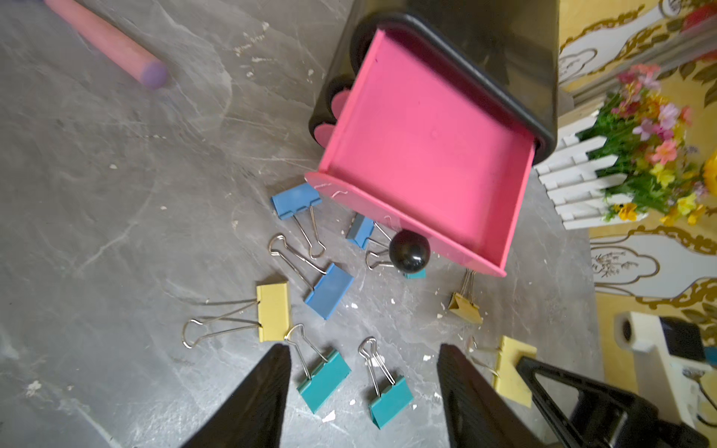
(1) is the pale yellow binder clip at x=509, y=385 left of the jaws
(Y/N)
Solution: N
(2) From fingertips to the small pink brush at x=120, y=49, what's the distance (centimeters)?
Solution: Roughly 30.4 centimeters.
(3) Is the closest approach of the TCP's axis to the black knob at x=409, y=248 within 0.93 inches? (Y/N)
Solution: N
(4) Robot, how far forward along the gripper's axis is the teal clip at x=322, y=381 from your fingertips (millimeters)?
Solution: 93 millimeters more.
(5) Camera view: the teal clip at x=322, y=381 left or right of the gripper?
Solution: Left, I think.
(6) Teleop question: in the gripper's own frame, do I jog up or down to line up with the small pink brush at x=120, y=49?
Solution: Shift up.
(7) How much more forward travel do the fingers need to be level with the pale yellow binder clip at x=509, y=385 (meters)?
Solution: It's 0.085 meters.
